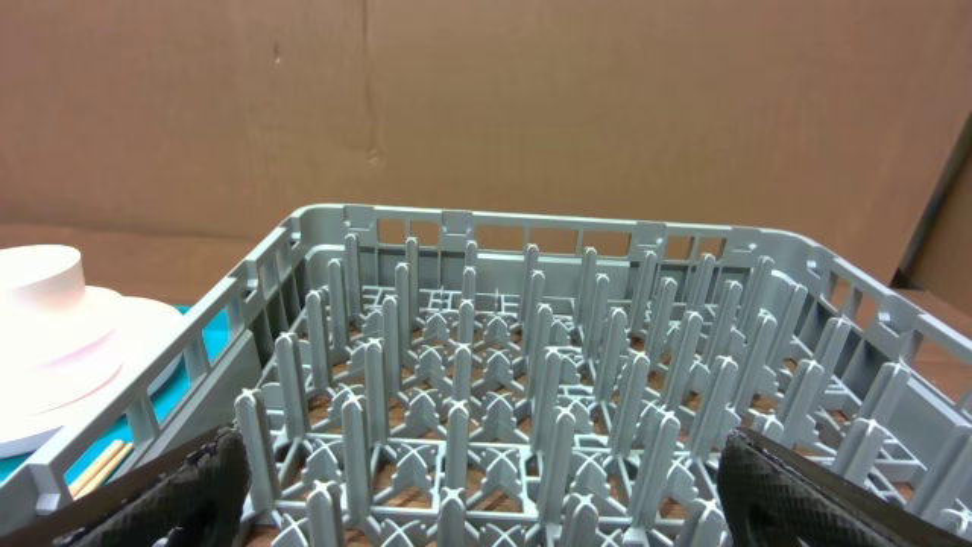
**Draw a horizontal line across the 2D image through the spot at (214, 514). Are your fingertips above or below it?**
Above

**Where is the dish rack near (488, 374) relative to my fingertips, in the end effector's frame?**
Right 0.003 meters; down 0.157 meters; forward 0.239 meters

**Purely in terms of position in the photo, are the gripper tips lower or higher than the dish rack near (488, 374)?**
Lower

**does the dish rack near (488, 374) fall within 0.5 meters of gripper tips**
Yes

